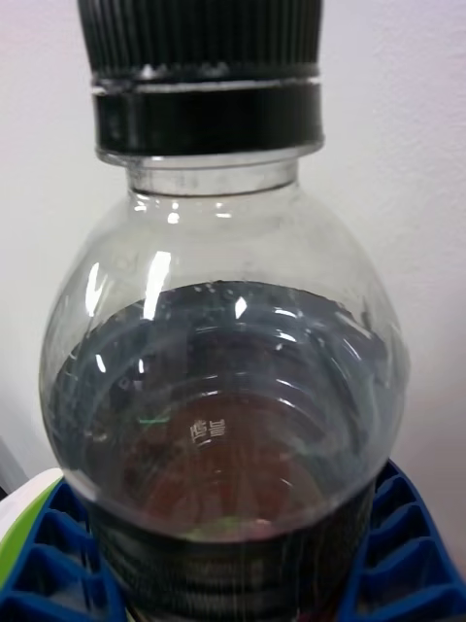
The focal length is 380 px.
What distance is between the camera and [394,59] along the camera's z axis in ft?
0.83

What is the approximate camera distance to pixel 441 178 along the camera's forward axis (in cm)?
27.7

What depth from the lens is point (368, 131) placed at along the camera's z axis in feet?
0.91

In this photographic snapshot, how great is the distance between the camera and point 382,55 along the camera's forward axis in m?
0.25

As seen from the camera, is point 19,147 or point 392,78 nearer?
point 392,78

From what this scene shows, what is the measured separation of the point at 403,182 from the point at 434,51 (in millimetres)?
82

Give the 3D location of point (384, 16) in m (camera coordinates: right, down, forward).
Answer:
(0.101, -0.193, 0.245)

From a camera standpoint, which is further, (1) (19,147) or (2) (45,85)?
(1) (19,147)

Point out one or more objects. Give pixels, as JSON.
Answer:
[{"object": "bottle", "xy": [222, 389]}]

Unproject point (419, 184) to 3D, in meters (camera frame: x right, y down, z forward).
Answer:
(0.143, -0.097, 0.283)

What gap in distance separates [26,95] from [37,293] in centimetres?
22.1

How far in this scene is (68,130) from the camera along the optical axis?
1.105 ft

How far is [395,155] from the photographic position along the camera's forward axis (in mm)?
279

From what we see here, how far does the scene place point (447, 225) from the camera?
0.953 feet

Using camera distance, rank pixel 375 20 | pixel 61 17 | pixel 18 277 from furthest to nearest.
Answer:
pixel 18 277 → pixel 61 17 → pixel 375 20

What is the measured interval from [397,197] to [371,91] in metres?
0.08

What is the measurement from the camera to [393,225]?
0.30m
